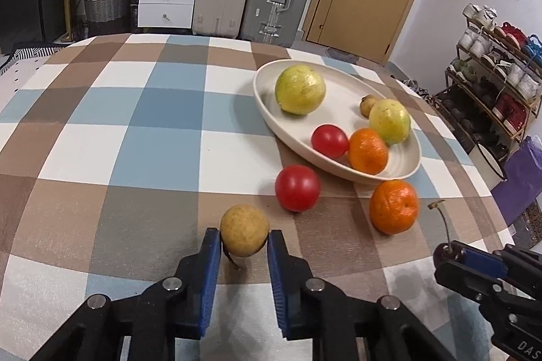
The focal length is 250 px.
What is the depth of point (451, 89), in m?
1.196
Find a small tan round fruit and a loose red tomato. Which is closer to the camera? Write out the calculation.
Small tan round fruit: at (244, 228), depth ≈ 11.5 cm
Loose red tomato: at (297, 188), depth ≈ 15.6 cm
Compare the depths: 11.5 < 15.6
Answer: small tan round fruit
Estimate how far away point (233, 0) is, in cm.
121.0
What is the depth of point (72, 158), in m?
0.163
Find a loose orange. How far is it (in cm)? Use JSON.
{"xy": [393, 206], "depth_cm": 15.4}
